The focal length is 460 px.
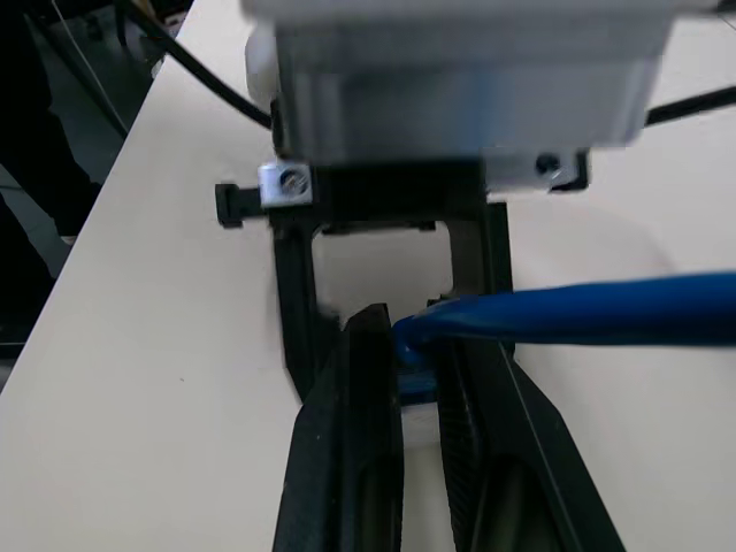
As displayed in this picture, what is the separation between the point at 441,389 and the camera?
0.08 meters

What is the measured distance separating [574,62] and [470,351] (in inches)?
1.79

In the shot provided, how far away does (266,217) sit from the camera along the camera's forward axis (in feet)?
0.39

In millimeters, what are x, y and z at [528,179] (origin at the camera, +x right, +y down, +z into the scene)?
(40, -24, 110)

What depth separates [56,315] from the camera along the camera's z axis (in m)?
0.20

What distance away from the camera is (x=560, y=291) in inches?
2.11

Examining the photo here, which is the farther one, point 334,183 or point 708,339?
point 334,183

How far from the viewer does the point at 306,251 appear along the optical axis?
0.12 meters

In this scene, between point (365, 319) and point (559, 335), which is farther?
point (365, 319)

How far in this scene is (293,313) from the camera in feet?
0.38

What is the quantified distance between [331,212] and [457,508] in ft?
0.22

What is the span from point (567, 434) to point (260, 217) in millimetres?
90

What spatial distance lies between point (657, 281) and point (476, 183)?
6.3cm

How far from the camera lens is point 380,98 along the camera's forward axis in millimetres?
69

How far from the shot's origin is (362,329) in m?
0.08

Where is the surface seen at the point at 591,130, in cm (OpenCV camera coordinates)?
(3.7, -2.4, 7.3)

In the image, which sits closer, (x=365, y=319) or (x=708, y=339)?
(x=708, y=339)

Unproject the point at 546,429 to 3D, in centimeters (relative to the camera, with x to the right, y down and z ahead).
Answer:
(2.5, 2.1, 6.3)

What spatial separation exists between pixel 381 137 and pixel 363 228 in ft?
0.14

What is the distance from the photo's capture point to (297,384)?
116mm

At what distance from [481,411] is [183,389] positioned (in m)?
0.14
